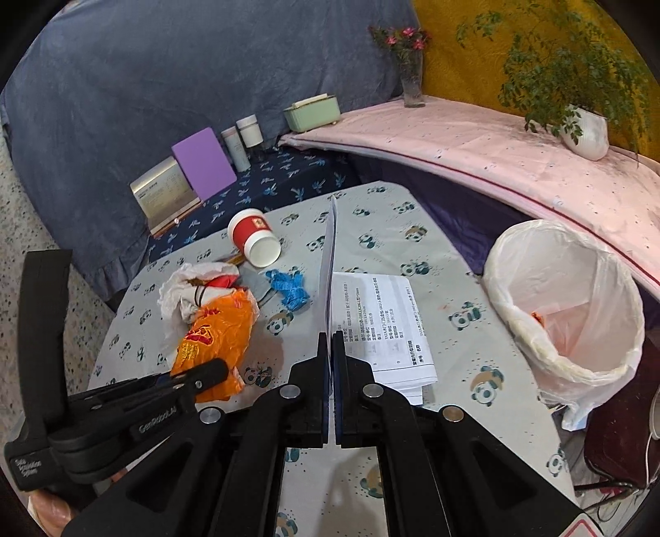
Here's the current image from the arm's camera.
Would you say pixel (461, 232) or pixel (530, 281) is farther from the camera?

pixel (461, 232)

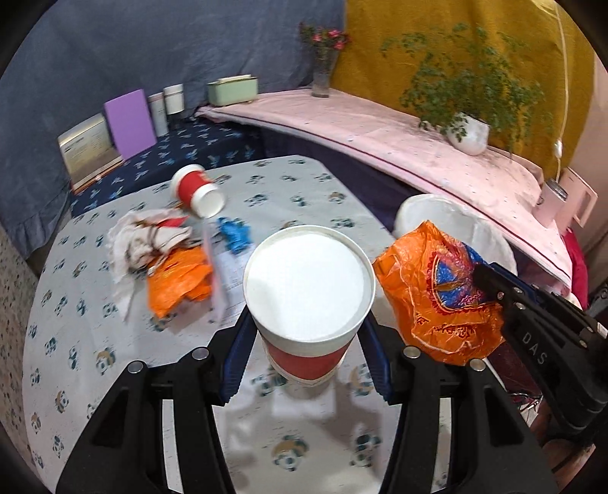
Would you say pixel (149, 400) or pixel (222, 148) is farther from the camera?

pixel (222, 148)

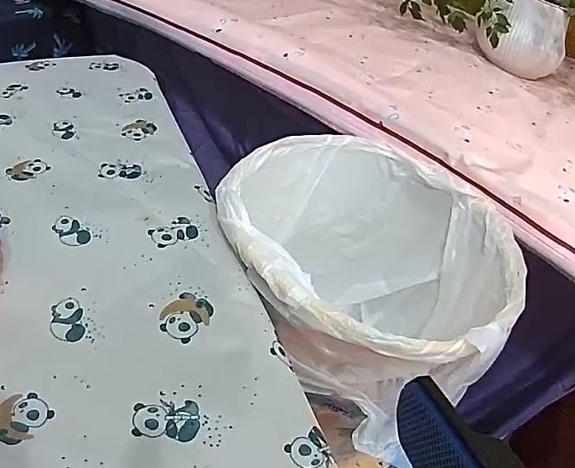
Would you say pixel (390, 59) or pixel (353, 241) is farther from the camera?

pixel (390, 59)

